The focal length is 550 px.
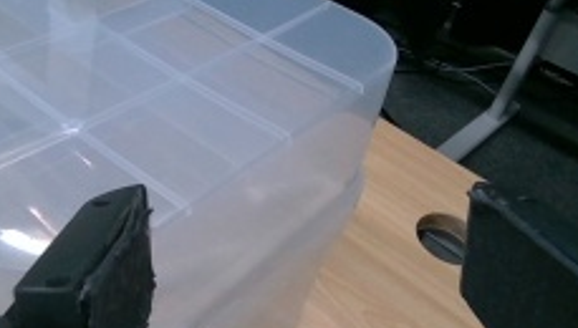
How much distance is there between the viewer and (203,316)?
182 millimetres

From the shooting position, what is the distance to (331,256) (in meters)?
0.367

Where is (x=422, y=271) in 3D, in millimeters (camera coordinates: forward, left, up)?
(373, -90, -73)

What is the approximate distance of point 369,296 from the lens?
0.349 m

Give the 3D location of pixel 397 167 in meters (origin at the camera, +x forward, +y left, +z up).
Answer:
(0.452, -0.088, -0.003)

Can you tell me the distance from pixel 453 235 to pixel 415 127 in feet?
4.131

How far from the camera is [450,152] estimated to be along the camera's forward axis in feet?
5.029

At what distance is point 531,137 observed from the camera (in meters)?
1.696

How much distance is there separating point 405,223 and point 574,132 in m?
1.583

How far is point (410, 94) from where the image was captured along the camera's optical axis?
176.6 cm

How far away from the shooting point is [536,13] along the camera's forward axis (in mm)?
1870

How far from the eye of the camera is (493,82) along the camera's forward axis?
1863mm

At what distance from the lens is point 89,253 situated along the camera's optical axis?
7.3 centimetres

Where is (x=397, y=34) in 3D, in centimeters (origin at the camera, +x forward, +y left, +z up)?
(200.7, -38.7, 46.6)

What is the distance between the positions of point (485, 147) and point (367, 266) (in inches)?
53.60
